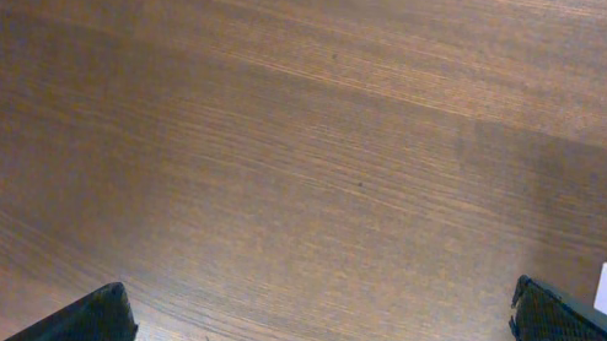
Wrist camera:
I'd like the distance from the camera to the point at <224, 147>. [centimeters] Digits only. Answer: 41.8
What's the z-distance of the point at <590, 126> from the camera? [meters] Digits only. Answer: 0.355
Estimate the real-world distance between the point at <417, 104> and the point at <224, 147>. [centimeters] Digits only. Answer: 20.0
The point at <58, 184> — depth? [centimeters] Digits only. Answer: 44.8
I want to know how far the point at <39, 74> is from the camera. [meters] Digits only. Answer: 0.466
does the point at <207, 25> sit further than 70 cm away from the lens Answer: No.
